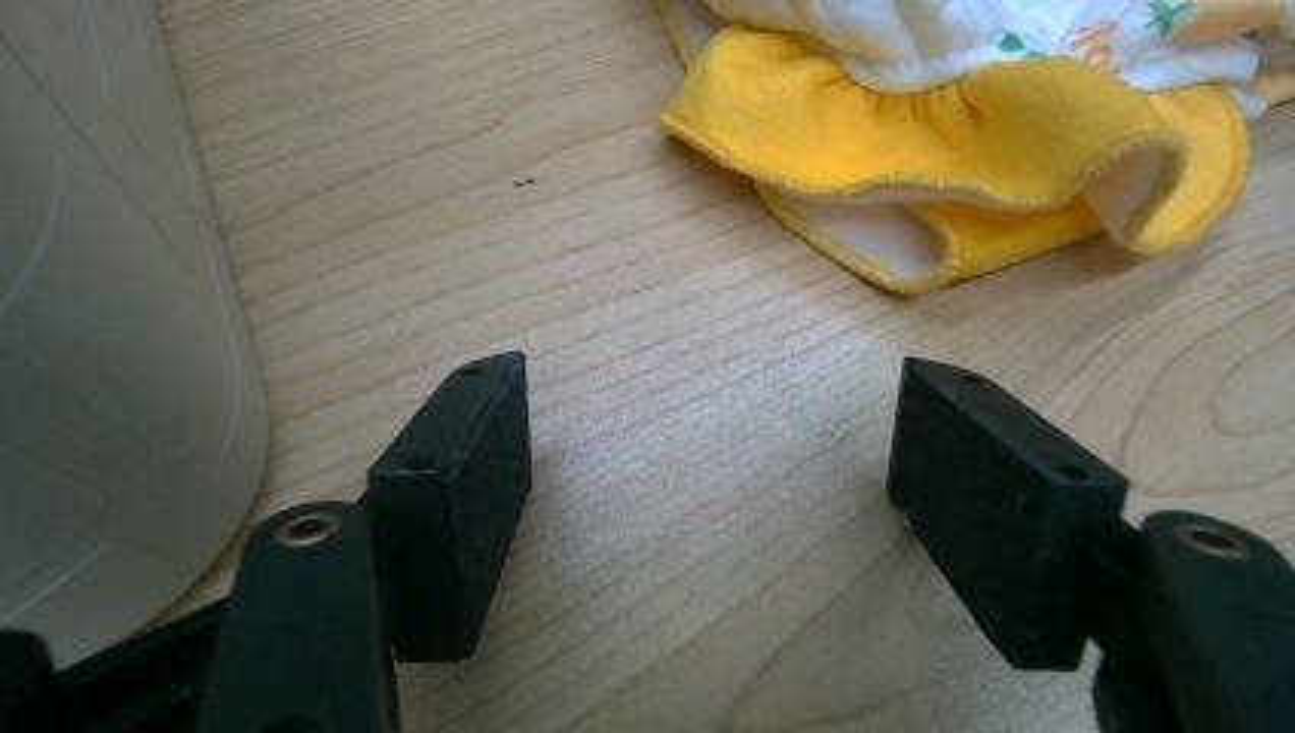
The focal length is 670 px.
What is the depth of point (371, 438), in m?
0.111
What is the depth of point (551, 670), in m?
0.093
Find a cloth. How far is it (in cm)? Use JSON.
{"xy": [936, 178], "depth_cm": 11.1}
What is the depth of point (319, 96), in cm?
15.4
